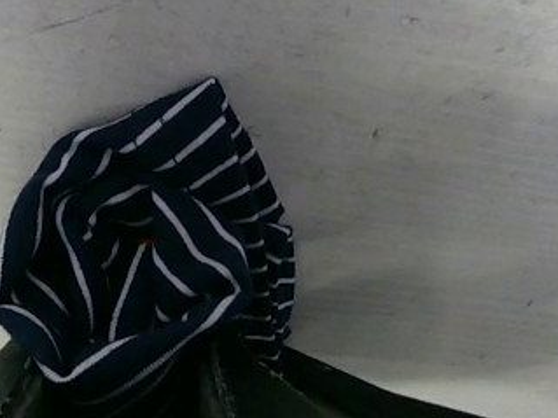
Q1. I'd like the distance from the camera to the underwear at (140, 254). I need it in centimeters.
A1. 12.5 cm.

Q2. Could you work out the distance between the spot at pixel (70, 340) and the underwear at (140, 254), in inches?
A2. 0.8 in.

